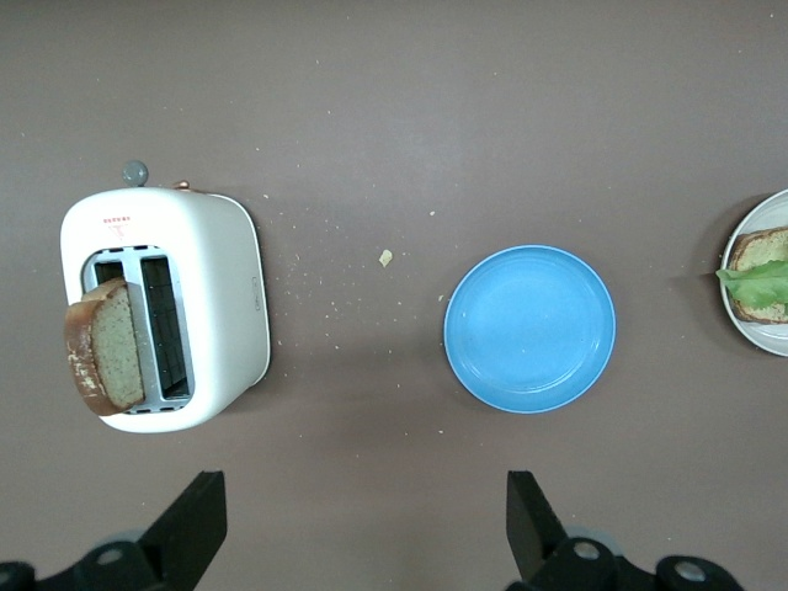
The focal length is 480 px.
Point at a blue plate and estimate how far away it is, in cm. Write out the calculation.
Location: (530, 329)
Edge pixels: (445, 328), (615, 328)
Size in the image = 615 - 445 = 170 px
Real size: about 19.7 cm
Depth = focal length * real size / size in the image = 480 * 19.7 / 170 = 55.6 cm
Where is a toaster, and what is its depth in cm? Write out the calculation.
Location: (181, 245)
Edge pixels: (151, 188), (183, 427)
Size in the image = sqrt((183 - 151)^2 + (427 - 188)^2) = 241 px
Real size: about 21.3 cm
Depth = focal length * real size / size in the image = 480 * 21.3 / 241 = 42.4 cm
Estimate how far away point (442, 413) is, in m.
0.591
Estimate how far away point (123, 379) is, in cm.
39.8
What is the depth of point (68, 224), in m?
0.408
